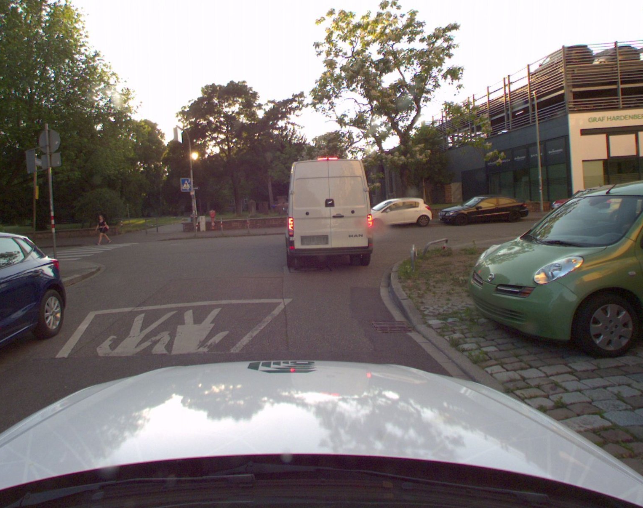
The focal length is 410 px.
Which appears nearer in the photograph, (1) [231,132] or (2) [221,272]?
(2) [221,272]

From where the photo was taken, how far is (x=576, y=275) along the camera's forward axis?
414 centimetres

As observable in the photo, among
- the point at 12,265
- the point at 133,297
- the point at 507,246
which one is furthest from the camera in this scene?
the point at 133,297

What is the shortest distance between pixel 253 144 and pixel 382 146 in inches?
757

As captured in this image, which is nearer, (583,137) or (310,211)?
(310,211)

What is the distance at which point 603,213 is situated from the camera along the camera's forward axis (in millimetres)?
4644

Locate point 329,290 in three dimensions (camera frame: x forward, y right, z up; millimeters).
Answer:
(7602, 98, -634)

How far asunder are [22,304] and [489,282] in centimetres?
523

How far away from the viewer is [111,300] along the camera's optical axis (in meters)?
7.08

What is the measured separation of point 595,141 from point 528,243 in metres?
25.4

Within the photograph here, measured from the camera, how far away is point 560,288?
418cm

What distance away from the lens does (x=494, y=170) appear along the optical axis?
33.4 m

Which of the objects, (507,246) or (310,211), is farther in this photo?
(310,211)

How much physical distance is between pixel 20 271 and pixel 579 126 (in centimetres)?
2881

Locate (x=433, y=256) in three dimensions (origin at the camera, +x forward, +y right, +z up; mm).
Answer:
(10753, 2744, -10)

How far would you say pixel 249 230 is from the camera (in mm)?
22429

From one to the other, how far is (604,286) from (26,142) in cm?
2933

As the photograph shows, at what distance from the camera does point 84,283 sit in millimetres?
9038

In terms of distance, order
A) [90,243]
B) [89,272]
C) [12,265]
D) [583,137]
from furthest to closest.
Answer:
[583,137]
[90,243]
[89,272]
[12,265]

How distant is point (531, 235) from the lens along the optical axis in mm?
5283

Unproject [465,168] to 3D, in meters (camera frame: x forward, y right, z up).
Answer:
(38.15, 12.77, 7.80)

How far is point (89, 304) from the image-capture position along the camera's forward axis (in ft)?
22.9

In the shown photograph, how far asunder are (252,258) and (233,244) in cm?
467
